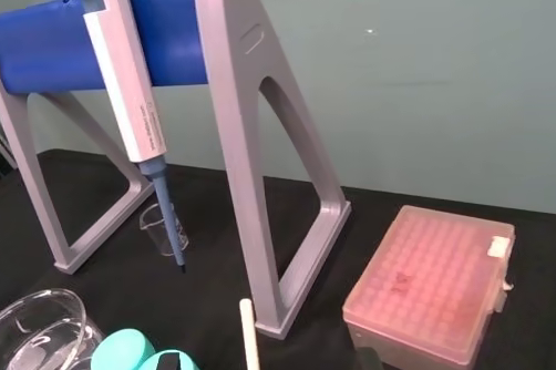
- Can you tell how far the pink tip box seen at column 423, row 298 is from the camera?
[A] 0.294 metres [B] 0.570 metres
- [A] 0.294 metres
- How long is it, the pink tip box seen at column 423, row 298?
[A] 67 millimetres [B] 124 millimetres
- [B] 124 millimetres
